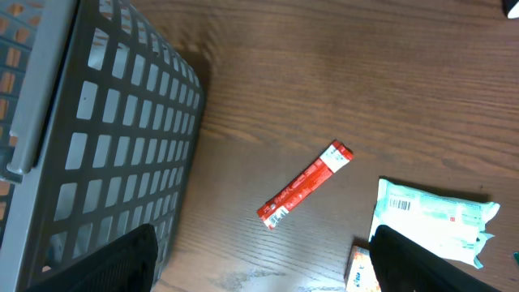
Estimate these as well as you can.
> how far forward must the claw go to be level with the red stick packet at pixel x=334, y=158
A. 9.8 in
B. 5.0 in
A.
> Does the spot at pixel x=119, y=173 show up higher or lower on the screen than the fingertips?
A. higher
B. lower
A.
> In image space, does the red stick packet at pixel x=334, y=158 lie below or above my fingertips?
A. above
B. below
A.
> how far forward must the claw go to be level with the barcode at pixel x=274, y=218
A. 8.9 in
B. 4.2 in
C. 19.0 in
A.
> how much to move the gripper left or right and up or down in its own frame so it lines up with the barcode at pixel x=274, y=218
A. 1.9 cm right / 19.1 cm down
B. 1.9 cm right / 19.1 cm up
A.
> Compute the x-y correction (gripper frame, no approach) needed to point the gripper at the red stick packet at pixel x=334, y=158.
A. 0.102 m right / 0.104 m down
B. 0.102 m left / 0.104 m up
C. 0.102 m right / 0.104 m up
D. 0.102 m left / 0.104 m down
A.
